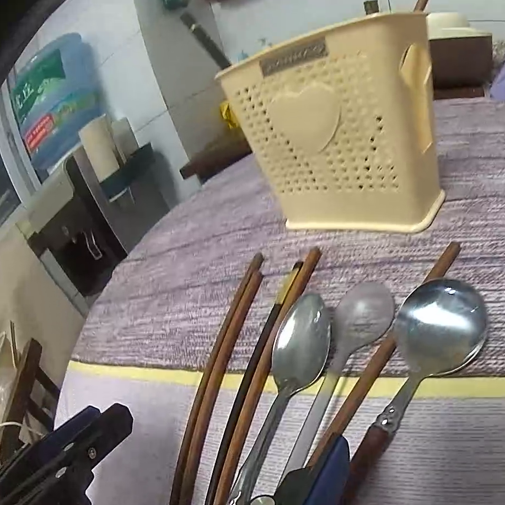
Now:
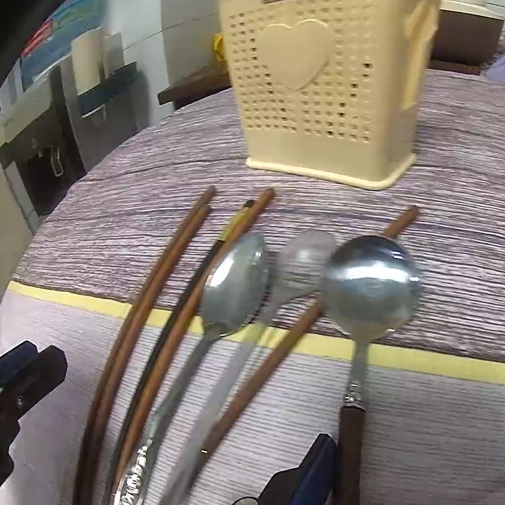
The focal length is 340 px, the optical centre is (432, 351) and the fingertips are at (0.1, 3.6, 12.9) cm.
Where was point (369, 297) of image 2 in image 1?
[439, 335]
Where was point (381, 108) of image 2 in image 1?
[402, 155]
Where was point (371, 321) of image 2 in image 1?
[442, 358]
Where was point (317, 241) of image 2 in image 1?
[370, 290]
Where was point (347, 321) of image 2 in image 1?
[419, 362]
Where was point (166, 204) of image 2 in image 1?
[217, 276]
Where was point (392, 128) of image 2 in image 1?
[417, 172]
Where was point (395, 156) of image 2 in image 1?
[425, 197]
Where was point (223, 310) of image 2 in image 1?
[293, 367]
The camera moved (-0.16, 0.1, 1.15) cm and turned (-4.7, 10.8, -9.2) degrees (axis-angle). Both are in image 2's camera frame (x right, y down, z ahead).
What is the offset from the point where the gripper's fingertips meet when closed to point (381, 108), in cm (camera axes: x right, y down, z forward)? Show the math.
Same point in image 1: (402, 155)
Lens distortion: too large to triangulate
Depth by eye ≈ 15.8 cm
Right of the camera ≈ -3.0 cm
Down from the camera ≈ -14.1 cm
From the fingertips = (right, down, depth) - fingertips = (-3.0, -14.1, 15.8) - (0.1, 3.6, 12.9) = (-3.1, -17.7, 2.9) cm
Between the fingers? no
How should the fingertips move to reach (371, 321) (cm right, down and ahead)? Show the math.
Same point in image 1: (442, 358)
Lens distortion: small
Without the rotation = (442, 358) rotated by (4.7, -10.8, 9.2) degrees = (379, 326)
Parallax in x = 379 - 371 = 8 px, too small to triangulate
Depth by eye ≈ 14.4 cm
Right of the camera = (x - centre x) × depth / focal length = (371 - 432) × 14.4 / 340 = -2.6 cm
Down from the camera = (y - centre y) × depth / focal length = (321 - 351) × 14.4 / 340 = -1.3 cm
From the fingertips = (right, down, depth) - fingertips = (-2.6, -1.3, 14.4) - (0.1, 3.6, 12.9) = (-2.7, -4.9, 1.5) cm
Between the fingers? no
